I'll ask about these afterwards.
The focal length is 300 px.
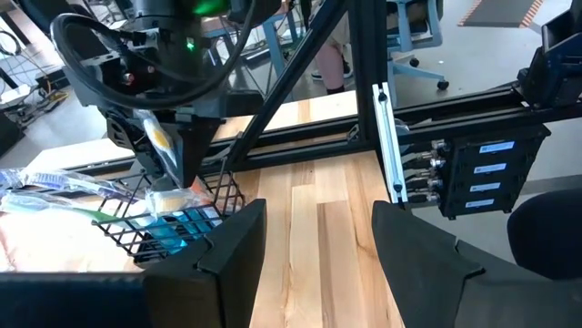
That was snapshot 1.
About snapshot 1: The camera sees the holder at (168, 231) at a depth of 13.6 inches.
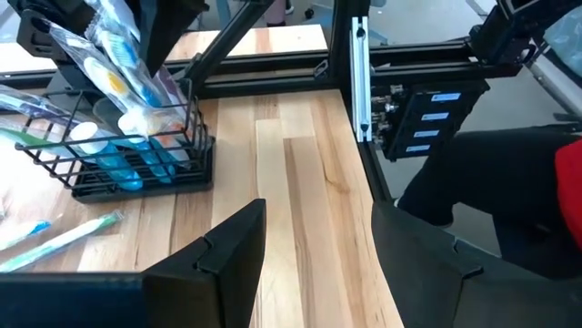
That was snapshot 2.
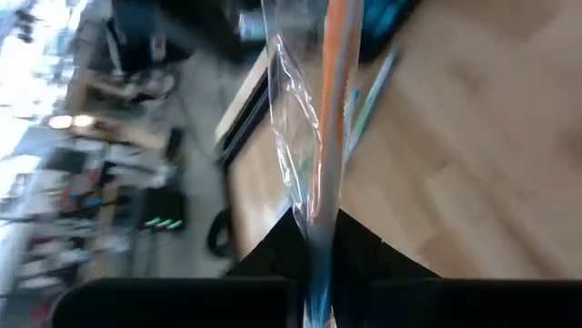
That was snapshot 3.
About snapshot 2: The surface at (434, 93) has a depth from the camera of 17.9 inches.
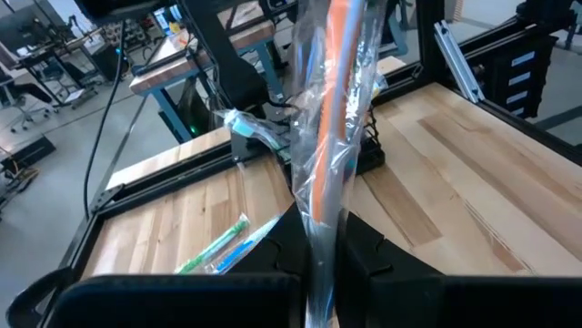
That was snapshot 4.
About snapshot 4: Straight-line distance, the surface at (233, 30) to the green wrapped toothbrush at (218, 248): 50.2 inches.
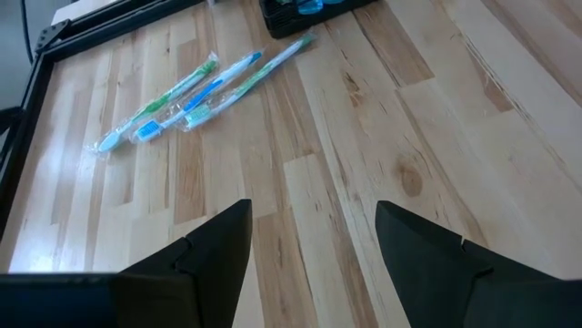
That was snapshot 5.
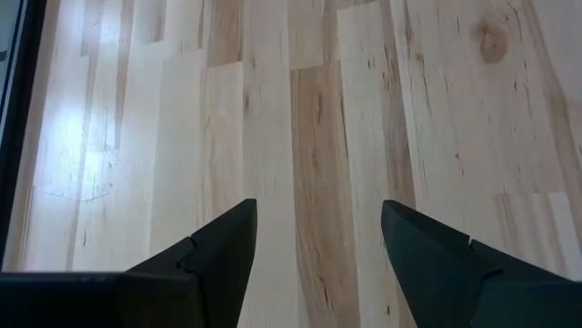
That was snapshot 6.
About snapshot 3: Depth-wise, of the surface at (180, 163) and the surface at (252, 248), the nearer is the surface at (252, 248).
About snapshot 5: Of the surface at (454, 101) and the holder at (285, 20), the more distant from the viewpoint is the holder at (285, 20).
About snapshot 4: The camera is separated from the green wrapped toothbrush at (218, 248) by 17.0 inches.
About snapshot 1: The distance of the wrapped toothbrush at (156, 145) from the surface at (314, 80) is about 76.9 inches.
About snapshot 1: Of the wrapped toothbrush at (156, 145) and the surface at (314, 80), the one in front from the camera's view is the wrapped toothbrush at (156, 145).
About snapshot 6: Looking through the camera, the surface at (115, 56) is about 12.5 inches away.
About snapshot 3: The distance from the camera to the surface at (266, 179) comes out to 21.8 inches.
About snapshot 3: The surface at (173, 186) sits 152.4 inches from the camera.
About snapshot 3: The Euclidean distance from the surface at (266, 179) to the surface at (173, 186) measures 144.1 inches.
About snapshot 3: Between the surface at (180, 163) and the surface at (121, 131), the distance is 33.5 inches.
